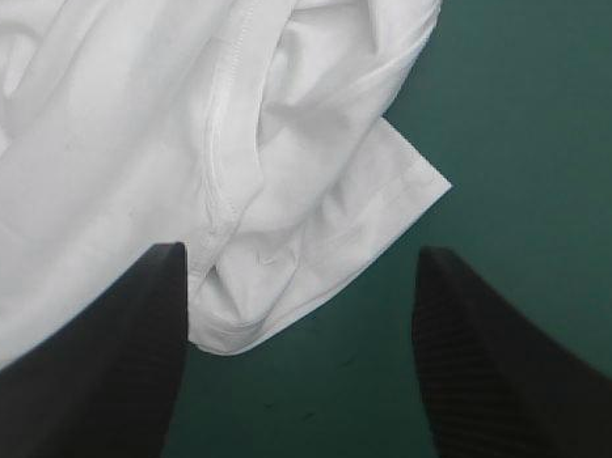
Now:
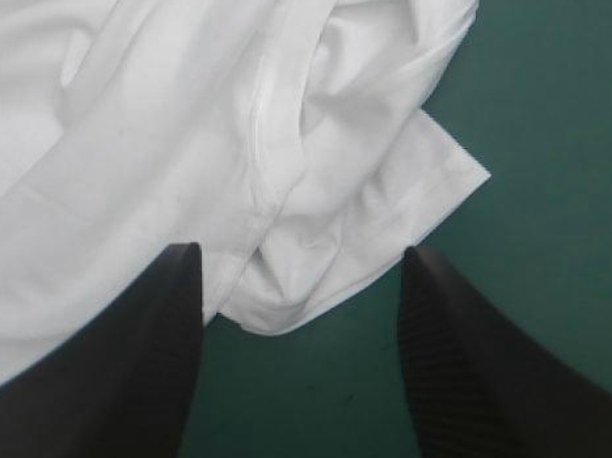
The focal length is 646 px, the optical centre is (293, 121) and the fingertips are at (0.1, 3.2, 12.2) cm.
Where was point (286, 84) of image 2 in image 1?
[243, 93]
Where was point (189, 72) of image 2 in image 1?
[140, 81]
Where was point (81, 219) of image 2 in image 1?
[28, 237]
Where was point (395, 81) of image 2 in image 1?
[354, 92]
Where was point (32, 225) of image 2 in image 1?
out of view
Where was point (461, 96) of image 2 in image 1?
[422, 103]
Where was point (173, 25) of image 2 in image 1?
[122, 31]
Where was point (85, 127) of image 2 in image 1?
[32, 139]
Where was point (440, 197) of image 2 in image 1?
[401, 208]
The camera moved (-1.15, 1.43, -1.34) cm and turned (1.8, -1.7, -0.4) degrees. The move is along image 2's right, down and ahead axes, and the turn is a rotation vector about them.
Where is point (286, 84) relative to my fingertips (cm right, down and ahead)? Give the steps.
Same point in image 1: (243, 93)
Lens distortion: small
With the camera's turn undone = (243, 93) rotated by (-1.8, 1.7, 0.4) degrees = (262, 113)
Shift in y = 113 - 84 = 29 px
Pixels from centre = 113 - 121 = -8 px
Depth = (focal length * move down - pixels from centre * move ahead) / shift = (646 * 1.43 - (-8) * (-1.34)) / 29 = (923.78 - 10.72) / 29 = 913.06 / 29 = 31.5 cm
Right of the camera = (x - centre x) * depth / focal length = (286 - 293) * 31.5 / 646 = -0.3 cm
Down from the camera = (y - centre y) * depth / focal length = (84 - 121) * 31.5 / 646 = -1.8 cm
Offset = (right, down, depth) - fingertips = (-0.3, -1.8, 31.5) - (0.1, 3.2, 12.2) = (-0.4, -5.0, 19.3) cm
Between the fingers? no
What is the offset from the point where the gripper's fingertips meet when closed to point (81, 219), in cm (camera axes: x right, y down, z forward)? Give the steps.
Same point in image 1: (28, 237)
Lens distortion: small
With the camera's turn undone = (28, 237) rotated by (-1.8, 1.7, 0.4) degrees = (48, 255)
Shift in y = 255 - 219 = 36 px
Pixels from centre = 255 - 121 = 134 px
Depth = (focal length * move down - pixels from centre * move ahead) / shift = (646 * 1.43 - 134 * (-1.34)) / 36 = (923.78 - (-179.56)) / 36 = 1103.34 / 36 = 30.6 cm
Right of the camera = (x - centre x) * depth / focal length = (81 - 293) * 30.6 / 646 = -10.0 cm
Down from the camera = (y - centre y) * depth / focal length = (219 - 121) * 30.6 / 646 = 4.6 cm
Offset = (right, down, depth) - fingertips = (-10.0, 4.6, 30.6) - (0.1, 3.2, 12.2) = (-10.1, 1.4, 18.4) cm
Between the fingers? no
